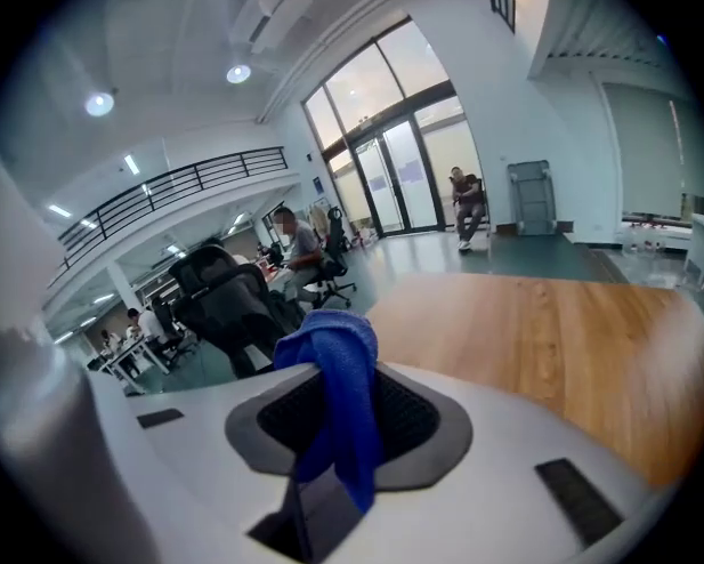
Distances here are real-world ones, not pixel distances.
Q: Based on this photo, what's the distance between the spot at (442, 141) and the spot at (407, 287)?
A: 3.50 m.
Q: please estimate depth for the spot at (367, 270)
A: 2.84 m.
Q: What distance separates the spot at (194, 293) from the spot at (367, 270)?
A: 2.47 m.
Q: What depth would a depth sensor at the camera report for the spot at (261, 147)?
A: 3.99 m.
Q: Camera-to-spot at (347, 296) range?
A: 2.26 m.
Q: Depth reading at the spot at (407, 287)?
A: 0.56 m.
